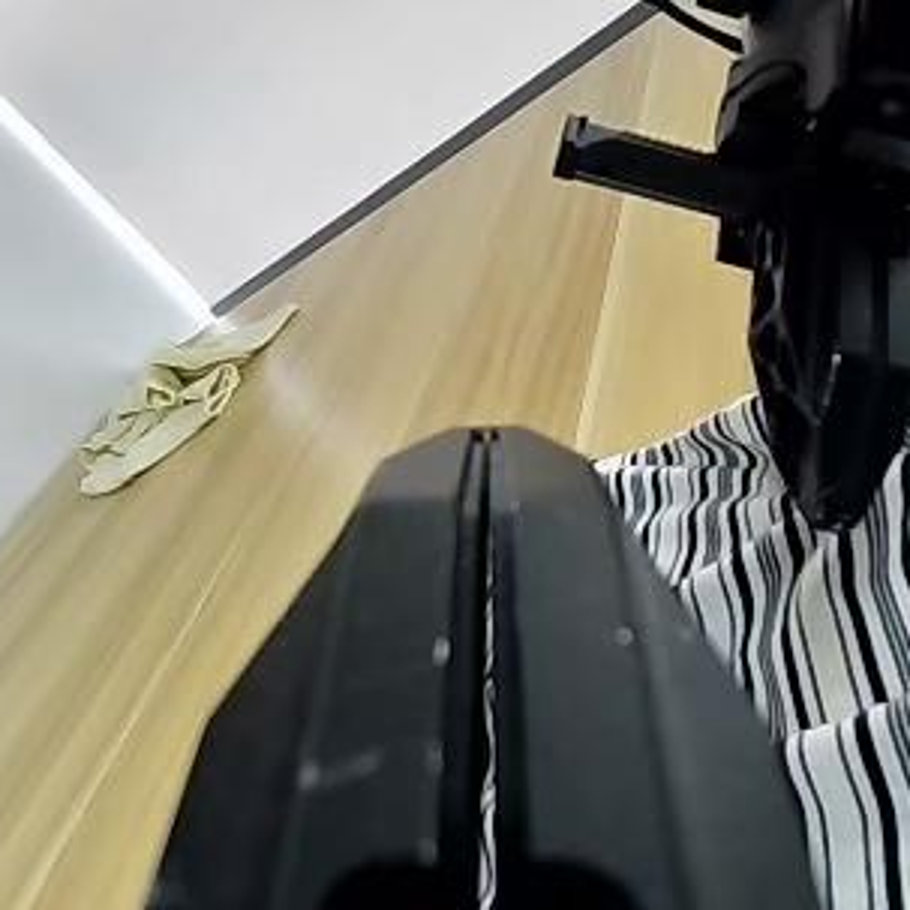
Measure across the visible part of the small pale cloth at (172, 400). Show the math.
Physical size ≈ 21.6 cm
Opposite edges: (82, 491), (250, 323)
Size in the image = √((250 − 82)² + (491 − 323)²) = 238 px
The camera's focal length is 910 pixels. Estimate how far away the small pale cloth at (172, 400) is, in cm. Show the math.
Distance from the camera = focal length × physical size / size in the image = 910 × 21.6 / 238 = 82.6 cm
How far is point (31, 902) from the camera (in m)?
0.384
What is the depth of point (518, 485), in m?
0.080
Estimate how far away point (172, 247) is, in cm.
106.9
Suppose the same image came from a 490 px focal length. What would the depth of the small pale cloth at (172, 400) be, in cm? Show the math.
Distance from the camera = focal length × physical size / size in the image = 490 × 21.6 / 238 = 44.5 cm
